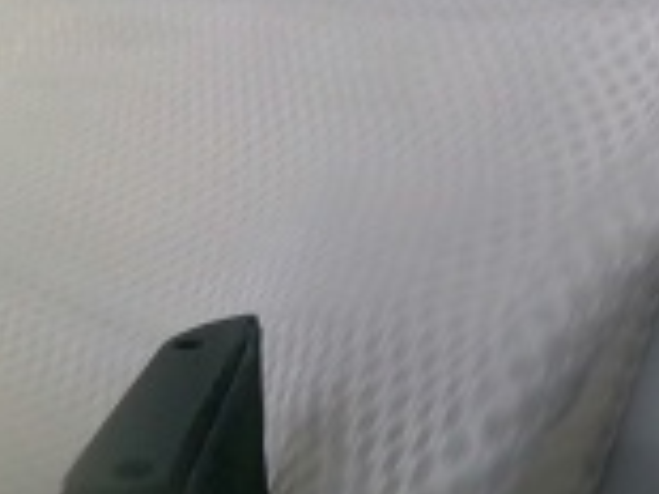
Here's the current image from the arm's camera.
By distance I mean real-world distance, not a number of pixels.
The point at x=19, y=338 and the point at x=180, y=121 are 0.06 metres apart.
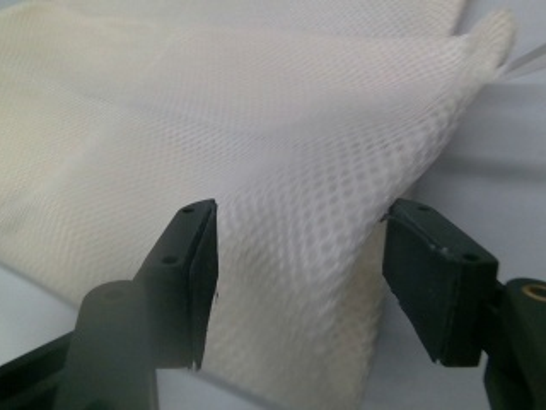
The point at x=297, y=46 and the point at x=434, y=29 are 0.08 metres apart.
